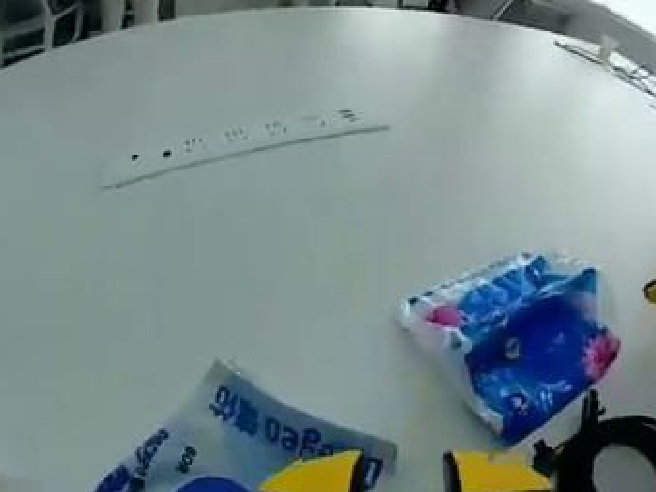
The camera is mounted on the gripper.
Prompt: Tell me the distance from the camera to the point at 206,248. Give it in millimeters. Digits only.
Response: 277

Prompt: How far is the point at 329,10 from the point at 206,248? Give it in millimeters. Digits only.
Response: 786

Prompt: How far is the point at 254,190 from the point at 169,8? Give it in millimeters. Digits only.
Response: 2874

